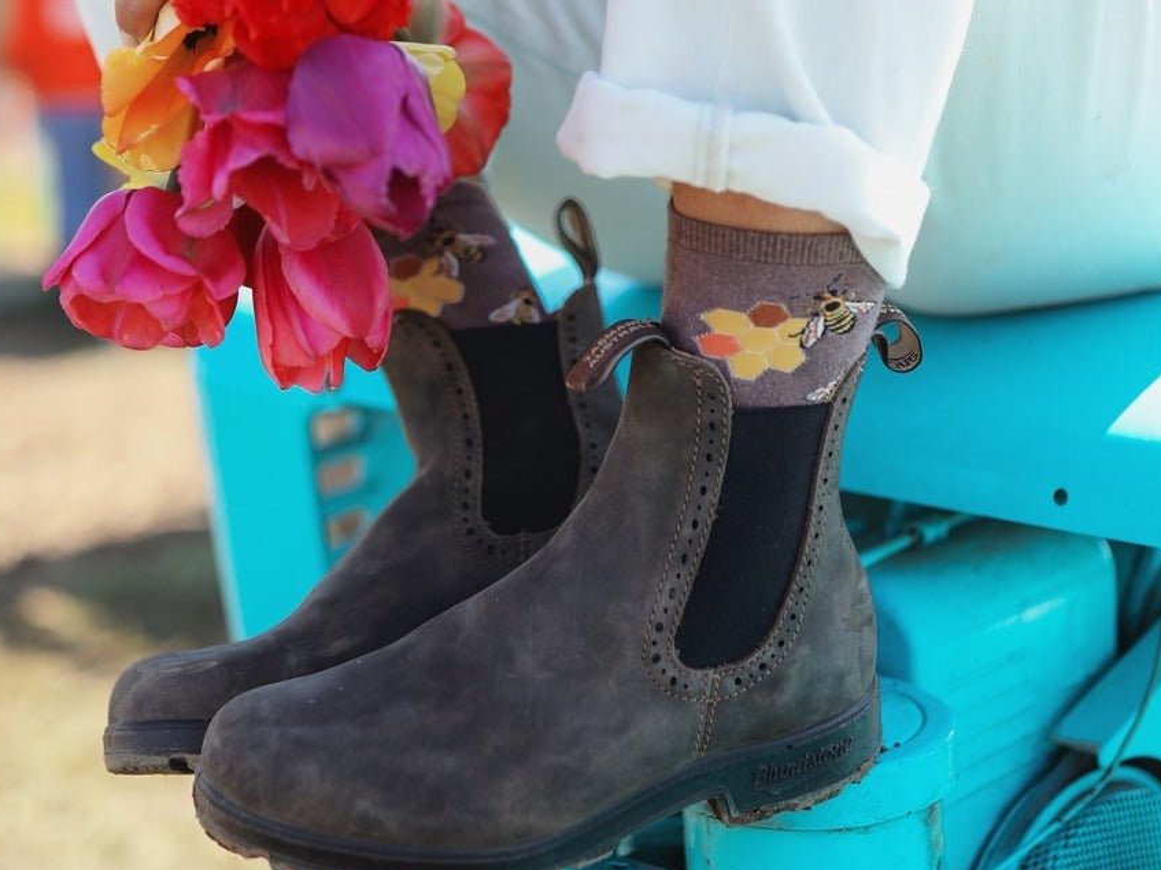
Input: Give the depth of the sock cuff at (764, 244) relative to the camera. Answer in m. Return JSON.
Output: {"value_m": 1.103}
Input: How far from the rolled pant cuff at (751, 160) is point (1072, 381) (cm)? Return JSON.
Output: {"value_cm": 26.9}
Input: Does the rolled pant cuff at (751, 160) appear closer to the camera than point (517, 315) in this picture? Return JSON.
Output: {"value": true}
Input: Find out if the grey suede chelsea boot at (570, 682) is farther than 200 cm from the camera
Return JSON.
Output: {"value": false}
